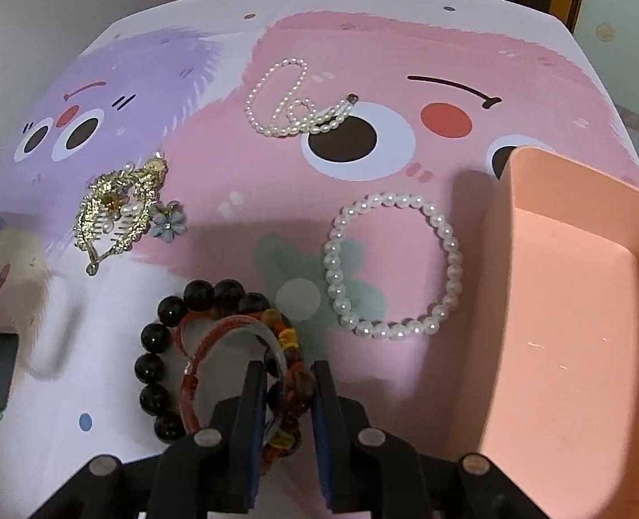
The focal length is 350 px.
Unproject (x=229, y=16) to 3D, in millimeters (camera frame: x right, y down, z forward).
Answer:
(-93, -278, 309)

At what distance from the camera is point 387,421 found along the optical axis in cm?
13.0

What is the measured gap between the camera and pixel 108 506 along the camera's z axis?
0.148 ft

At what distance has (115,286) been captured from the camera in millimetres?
174

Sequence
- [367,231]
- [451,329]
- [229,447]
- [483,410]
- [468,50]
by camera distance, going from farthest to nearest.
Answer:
[468,50] → [367,231] → [451,329] → [483,410] → [229,447]

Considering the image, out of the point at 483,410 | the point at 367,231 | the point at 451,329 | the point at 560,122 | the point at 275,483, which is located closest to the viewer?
the point at 483,410

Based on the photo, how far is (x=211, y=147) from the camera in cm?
21.0

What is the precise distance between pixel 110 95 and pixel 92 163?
0.103 metres

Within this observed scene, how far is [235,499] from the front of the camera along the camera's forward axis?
0.059 m

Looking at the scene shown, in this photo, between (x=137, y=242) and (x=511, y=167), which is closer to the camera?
(x=511, y=167)

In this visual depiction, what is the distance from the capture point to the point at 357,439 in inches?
2.97

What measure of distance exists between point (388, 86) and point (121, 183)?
0.196 metres

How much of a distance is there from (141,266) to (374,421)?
0.147m

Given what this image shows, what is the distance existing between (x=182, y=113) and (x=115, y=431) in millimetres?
223

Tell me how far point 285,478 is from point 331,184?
147 mm

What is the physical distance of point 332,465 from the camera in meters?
0.069

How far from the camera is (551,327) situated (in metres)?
0.135

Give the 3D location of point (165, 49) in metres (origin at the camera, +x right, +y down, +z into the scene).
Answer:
(-0.159, -0.233, 0.296)

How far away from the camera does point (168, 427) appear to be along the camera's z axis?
12.7cm

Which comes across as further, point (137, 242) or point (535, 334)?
point (137, 242)

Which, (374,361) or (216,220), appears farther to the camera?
(216,220)

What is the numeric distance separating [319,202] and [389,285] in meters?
0.058

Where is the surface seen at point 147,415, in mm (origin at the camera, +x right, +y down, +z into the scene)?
(-83, 75, 140)
